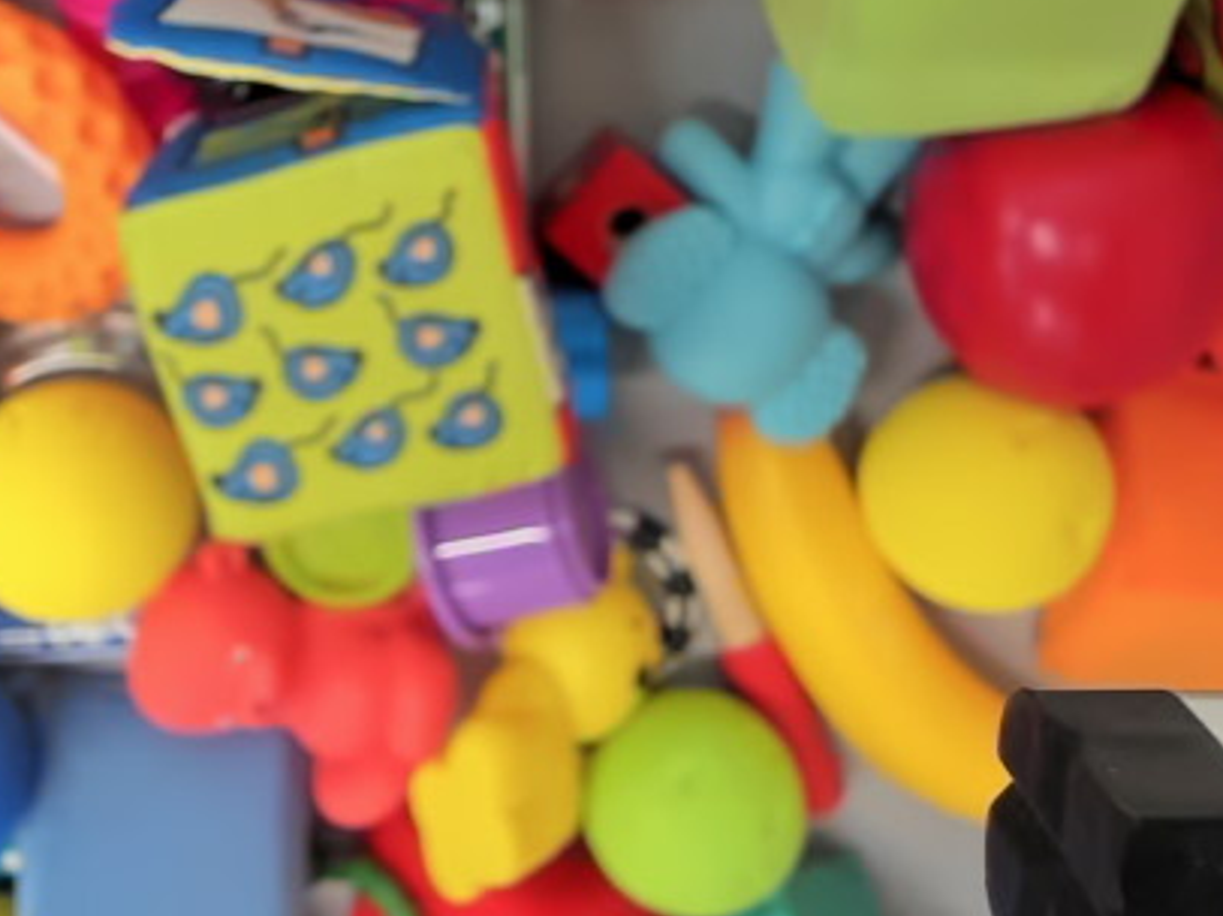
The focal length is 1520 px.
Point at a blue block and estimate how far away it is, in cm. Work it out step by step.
Position in the image: (164, 872)
Opposite edges: (18, 850), (309, 867)
Size in pixels = sqrt((309 - 18)^2 + (867 - 850)^2) = 291 px
Real size: about 8.1 cm
Depth = focal length * real size / size in pixels = 1520 * 8.1 / 291 = 42.3 cm
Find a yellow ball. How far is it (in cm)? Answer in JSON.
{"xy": [73, 495], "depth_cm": 37.0}
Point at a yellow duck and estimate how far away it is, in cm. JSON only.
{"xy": [516, 751], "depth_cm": 39.5}
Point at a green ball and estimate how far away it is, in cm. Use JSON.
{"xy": [697, 803], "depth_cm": 40.9}
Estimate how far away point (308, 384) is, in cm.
30.4
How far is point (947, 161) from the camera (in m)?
0.369
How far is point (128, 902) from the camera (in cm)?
41.3
